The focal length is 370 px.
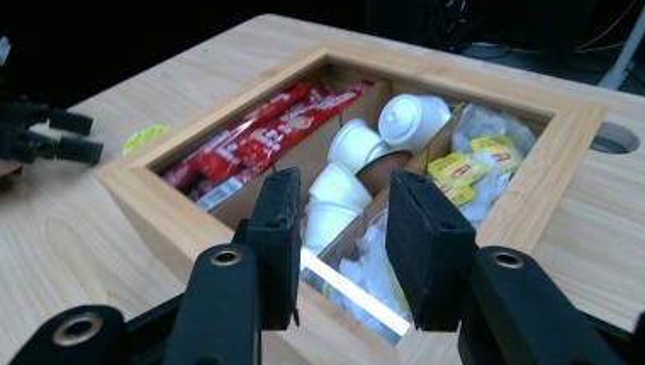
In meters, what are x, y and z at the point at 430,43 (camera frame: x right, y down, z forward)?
(0.472, -0.610, 1.631)

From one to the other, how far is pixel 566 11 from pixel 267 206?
1680mm

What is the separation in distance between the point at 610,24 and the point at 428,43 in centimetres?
74.8

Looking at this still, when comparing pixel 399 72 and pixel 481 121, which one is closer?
pixel 481 121

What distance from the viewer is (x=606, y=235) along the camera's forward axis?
26.2cm

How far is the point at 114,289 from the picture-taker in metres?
0.271

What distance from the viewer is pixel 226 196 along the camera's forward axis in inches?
8.70

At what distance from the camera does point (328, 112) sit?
0.892 ft

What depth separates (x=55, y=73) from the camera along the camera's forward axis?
0.968 meters

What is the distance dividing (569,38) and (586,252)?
1456mm

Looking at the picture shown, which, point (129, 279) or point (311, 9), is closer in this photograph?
point (129, 279)

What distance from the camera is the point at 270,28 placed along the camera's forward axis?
613 mm

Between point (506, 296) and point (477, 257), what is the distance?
1.2 cm

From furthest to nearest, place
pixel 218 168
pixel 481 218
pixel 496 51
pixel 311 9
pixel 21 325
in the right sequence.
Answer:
pixel 496 51 → pixel 311 9 → pixel 21 325 → pixel 218 168 → pixel 481 218

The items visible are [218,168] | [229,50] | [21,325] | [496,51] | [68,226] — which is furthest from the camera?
[496,51]

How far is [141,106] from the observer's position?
470mm

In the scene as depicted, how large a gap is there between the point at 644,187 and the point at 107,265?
0.426m

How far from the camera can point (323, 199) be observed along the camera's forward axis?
0.795 feet

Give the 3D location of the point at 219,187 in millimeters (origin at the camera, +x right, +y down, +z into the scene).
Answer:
(-64, 3, 227)

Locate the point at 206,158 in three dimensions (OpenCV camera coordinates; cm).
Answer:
(-7.7, -1.6, 24.2)

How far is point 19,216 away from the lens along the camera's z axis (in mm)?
341

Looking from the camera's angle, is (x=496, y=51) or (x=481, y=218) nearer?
(x=481, y=218)

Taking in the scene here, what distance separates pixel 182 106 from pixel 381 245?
0.360 meters
